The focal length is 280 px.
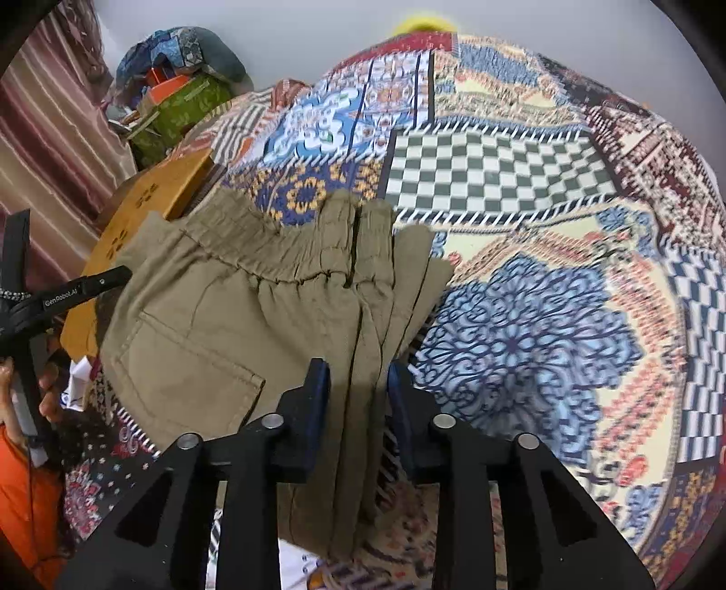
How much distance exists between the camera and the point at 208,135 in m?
0.613

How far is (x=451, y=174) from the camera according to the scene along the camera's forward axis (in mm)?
236

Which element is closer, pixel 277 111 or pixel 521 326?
pixel 521 326

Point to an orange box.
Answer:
(168, 84)

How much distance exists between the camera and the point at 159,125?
912mm

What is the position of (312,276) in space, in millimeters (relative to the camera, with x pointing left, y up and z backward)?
(22, 13, -147)

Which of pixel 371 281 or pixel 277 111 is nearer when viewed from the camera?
pixel 371 281

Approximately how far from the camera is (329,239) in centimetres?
15.3

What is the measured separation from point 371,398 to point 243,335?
7.5cm

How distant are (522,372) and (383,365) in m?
0.065

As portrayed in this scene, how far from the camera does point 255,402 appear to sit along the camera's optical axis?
0.125 meters

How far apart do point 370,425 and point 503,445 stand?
0.061 meters

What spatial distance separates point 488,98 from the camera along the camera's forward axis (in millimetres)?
239

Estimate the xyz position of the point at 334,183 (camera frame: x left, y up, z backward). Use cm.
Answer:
(2.1, 11.8, -26.6)

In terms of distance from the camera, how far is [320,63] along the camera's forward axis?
962mm

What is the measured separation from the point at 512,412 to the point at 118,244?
0.719 meters

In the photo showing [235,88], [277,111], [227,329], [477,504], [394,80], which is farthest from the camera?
[235,88]

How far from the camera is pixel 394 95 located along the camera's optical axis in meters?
0.286
